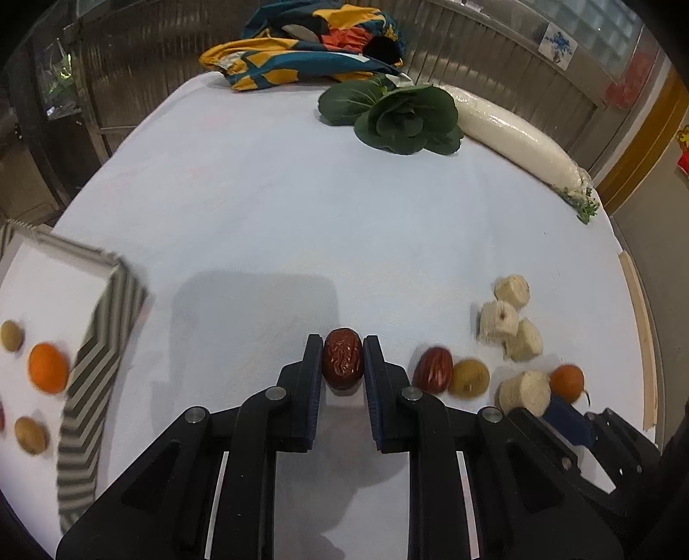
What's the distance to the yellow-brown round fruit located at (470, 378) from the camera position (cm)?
Roughly 12 cm from the viewpoint.
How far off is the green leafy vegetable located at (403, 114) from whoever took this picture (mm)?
I'd say 245 mm.
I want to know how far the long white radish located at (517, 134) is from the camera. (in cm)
Depth: 26 cm.
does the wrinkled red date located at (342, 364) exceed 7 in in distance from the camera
No.
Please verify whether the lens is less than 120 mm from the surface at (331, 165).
No.
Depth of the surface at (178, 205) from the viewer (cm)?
I'd estimate 17 cm.
